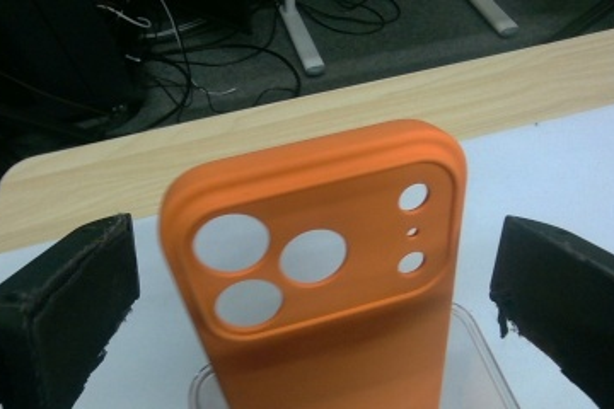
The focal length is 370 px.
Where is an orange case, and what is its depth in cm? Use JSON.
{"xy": [345, 351], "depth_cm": 10.6}
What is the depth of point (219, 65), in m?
1.37
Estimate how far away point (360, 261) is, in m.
0.09
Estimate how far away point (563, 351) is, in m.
0.07
